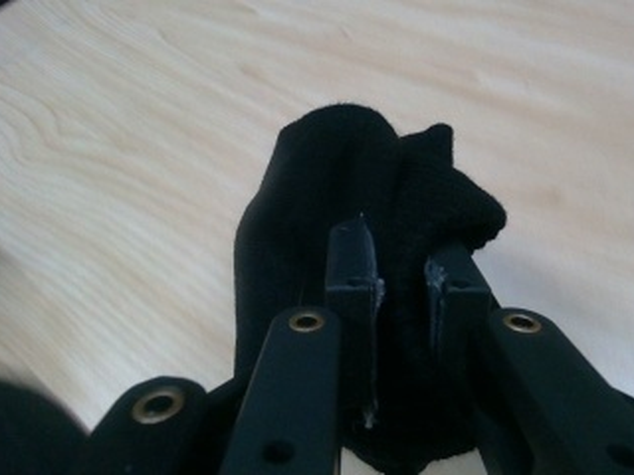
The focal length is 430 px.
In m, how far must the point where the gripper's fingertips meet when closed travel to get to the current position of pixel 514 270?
0.102

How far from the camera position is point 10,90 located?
33.2 cm

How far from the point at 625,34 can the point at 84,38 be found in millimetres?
386

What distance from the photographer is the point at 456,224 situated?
0.089 meters

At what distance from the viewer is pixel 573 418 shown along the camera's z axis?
0.050 meters

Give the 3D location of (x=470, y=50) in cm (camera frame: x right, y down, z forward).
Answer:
(9.7, -11.8, 26.4)

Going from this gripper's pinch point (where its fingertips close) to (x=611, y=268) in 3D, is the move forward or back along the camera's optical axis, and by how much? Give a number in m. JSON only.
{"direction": "forward", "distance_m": 0.065}

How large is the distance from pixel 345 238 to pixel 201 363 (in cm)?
12.8

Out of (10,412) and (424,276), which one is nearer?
(424,276)

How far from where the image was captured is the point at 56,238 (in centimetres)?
24.6

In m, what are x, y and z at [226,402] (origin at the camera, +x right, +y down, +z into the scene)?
(-0.013, 0.025, 0.066)

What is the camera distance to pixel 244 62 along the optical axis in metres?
0.298

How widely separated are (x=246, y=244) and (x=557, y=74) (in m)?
0.231

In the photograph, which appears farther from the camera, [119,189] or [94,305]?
[119,189]

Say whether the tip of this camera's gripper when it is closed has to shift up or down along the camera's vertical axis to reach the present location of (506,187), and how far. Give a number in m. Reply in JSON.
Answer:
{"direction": "up", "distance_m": 0.032}

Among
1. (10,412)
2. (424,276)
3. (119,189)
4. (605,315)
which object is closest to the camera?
(424,276)

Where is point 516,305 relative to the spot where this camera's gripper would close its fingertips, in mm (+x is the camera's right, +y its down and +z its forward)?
(68, 23, 65)

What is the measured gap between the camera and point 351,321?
0.078 m

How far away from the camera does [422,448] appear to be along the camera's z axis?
83mm

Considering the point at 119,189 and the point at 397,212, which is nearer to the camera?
the point at 397,212

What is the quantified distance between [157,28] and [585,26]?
30.4cm

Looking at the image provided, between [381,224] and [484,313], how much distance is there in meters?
0.028

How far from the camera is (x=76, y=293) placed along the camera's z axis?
22.4 cm

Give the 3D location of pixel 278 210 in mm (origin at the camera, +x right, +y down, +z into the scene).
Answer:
(-8, -6, 98)

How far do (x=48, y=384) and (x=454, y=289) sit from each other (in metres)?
0.201

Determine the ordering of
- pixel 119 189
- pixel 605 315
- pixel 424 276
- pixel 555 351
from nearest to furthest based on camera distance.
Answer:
pixel 555 351
pixel 424 276
pixel 605 315
pixel 119 189

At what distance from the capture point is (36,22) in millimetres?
379
